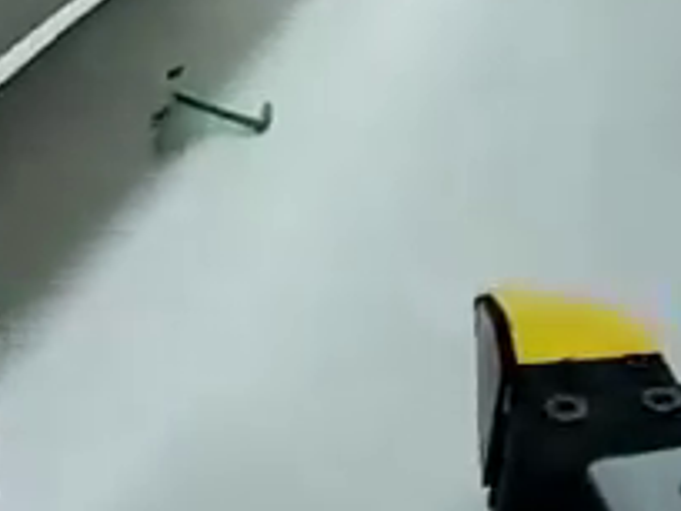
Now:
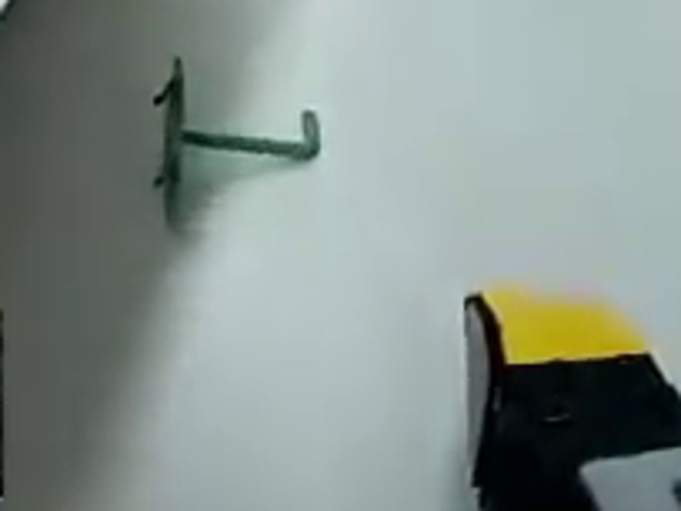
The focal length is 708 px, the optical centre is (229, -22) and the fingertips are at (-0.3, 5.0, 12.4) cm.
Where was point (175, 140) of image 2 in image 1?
[172, 95]
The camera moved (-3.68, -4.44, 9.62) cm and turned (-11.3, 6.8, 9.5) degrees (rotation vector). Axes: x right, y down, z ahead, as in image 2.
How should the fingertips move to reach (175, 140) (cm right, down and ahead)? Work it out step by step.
In image 1: (172, 95)
Lens distortion: small
With the camera's turn undone = (172, 95) rotated by (11.3, -6.8, -9.5) degrees = (96, -30)
Disparity in y = -30 - 140 = -170 px
Pixels from centre = -30 - (-22) = -8 px
Depth = (focal length * move down - pixels from centre * move ahead) / disparity = (708 * (-4.44) - (-8) * 9.62) / (-170) = (-3143.52 - (-76.96)) / (-170) = -3066.56 / (-170) = 18.0 cm
Right of the camera = (x - centre x) * depth / focal length = (175 - 229) * 18.0 / 708 = -1.4 cm
Down from the camera = (y - centre y) * depth / focal length = (140 - (-22)) * 18.0 / 708 = 4.1 cm
Offset = (right, down, depth) - fingertips = (-1.4, 4.1, 18.0) - (-0.3, 5.0, 12.4) = (-1.1, -0.9, 5.6) cm
Would closing now pinch that exact spot? no
